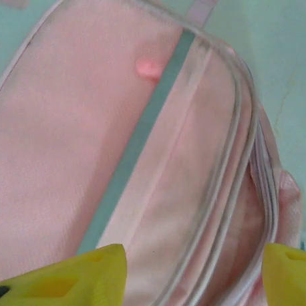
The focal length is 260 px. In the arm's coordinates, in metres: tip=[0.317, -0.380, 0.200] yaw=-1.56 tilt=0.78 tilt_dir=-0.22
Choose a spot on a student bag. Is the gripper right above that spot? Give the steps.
Student bag: at (76, 154)
Where the gripper would land: (167, 252)
Gap right in the image ≈ -0.059 m
Gap up in the image ≈ 0.060 m
Image right, in the arm's axes = (cos(yaw), sin(yaw)) = (cos(-1.56), sin(-1.56)) = (0.011, -1.000)
Image up, in the arm's axes = (-sin(yaw), cos(yaw)) = (1.000, 0.011)
Move = gap right × image right + gap up × image up = -0.059 × (0.011, -1.000) + 0.060 × (1.000, 0.011) = (0.059, 0.060) m
Target = tip + move = (0.317, -0.380) + (0.059, 0.060) = (0.376, -0.320) m
Length of the move = √(0.059² + 0.060²) = 0.084 m
Lined up (within 0.02 m)? 0.084 ≥ 0.02, so no
